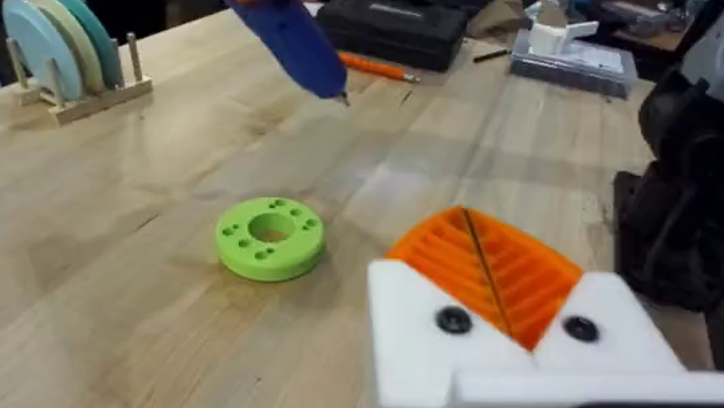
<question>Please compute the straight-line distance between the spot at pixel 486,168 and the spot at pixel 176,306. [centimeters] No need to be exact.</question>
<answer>I'd say 36 cm.</answer>
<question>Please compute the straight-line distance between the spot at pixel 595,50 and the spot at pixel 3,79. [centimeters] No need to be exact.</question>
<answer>I'd say 159 cm.</answer>
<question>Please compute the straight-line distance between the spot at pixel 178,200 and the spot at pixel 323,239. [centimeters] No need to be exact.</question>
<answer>I'd say 15 cm.</answer>
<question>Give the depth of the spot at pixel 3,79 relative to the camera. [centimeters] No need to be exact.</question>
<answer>Depth: 143 cm.</answer>
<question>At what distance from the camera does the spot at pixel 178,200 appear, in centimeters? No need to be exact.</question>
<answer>Around 44 cm.</answer>
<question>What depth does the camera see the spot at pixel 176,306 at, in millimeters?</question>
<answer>About 348 mm.</answer>
